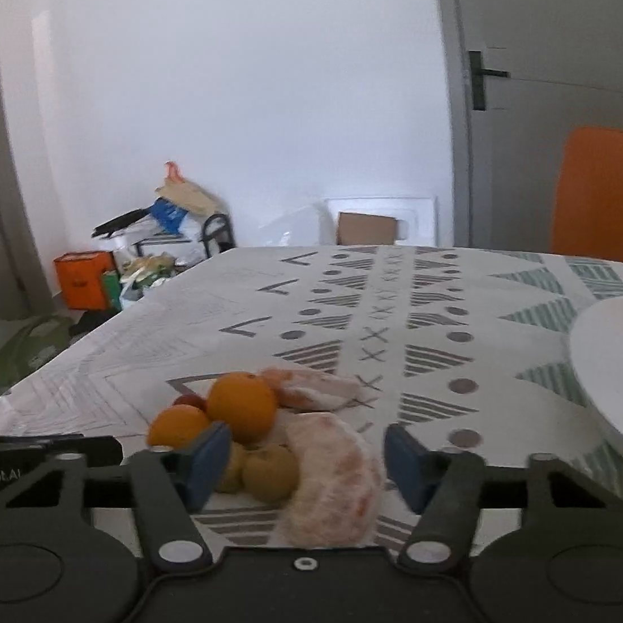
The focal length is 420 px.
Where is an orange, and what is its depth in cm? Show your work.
Pixel: (241, 400)
Opposite edges: (217, 381), (270, 429)
Apparent size = √((270 − 217)² + (429 − 381)²) = 72 px
Actual size ≈ 4.1 cm
Depth = focal length × actual size / apparent size = 420 × 4.1 / 72 = 23.9 cm
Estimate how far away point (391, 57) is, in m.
1.369
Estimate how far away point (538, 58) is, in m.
1.158
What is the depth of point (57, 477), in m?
0.076
